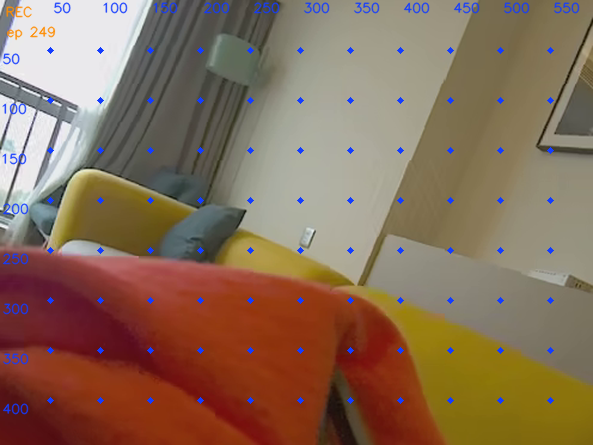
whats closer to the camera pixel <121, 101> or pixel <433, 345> pixel <433, 345>
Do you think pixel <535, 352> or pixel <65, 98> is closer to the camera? pixel <535, 352>
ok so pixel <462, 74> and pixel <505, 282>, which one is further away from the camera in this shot pixel <462, 74>
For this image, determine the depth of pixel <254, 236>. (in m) 2.34 metres
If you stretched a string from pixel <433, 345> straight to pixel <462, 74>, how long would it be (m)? 1.18 metres
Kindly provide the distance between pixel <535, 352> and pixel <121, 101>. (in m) 2.63 metres
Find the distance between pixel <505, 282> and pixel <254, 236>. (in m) 1.07 metres
